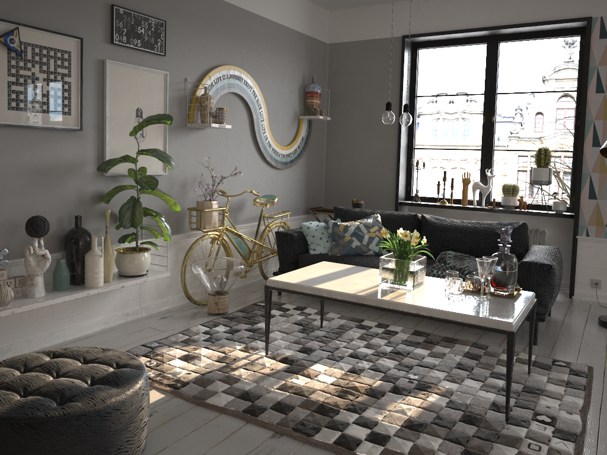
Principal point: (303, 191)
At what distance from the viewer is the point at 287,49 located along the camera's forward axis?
18.2 feet

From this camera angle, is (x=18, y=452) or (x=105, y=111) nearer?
(x=18, y=452)

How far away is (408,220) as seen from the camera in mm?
4693

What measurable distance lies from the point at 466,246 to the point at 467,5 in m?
2.62

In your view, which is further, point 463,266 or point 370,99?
point 370,99

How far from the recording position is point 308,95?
19.0ft

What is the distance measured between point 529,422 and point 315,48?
4559mm

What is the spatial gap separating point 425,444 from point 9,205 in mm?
2642

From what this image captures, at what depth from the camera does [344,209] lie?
16.6ft

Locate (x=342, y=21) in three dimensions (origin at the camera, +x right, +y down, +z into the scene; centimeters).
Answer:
(46, -200, 616)

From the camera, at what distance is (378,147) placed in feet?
19.6

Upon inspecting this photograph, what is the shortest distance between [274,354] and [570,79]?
34.5 meters

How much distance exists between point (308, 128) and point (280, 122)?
513 mm

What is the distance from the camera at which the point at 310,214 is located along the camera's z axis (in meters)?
6.15

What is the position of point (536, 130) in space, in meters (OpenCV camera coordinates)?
(14.88, -3.91, 33.55)

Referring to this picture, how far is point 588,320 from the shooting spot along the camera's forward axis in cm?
429

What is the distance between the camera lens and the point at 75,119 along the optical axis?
11.3ft

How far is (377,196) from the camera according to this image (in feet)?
19.7

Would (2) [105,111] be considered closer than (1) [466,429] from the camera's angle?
No

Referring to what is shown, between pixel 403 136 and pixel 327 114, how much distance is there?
1.00 metres

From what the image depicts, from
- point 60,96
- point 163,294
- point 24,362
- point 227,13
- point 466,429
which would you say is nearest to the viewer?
point 24,362

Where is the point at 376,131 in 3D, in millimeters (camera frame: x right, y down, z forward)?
(830, -685, 5994)

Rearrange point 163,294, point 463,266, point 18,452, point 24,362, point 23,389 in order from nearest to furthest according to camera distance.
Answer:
point 18,452 < point 23,389 < point 24,362 < point 463,266 < point 163,294
